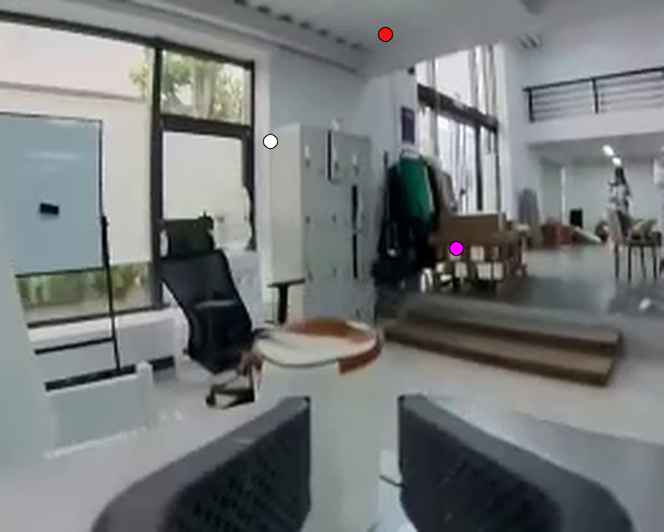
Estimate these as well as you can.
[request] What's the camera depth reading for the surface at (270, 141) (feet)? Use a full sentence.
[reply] The photo places the surface at (270, 141) at a depth of 10.5 ft.
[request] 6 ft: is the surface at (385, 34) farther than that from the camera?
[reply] yes
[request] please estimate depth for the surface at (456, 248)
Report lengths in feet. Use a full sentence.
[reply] Looking through the camera, the surface at (456, 248) is about 12.3 ft away.
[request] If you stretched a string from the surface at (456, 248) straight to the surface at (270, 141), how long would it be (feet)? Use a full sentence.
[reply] A string stretched from the surface at (456, 248) to the surface at (270, 141) would measure 6.8 ft.
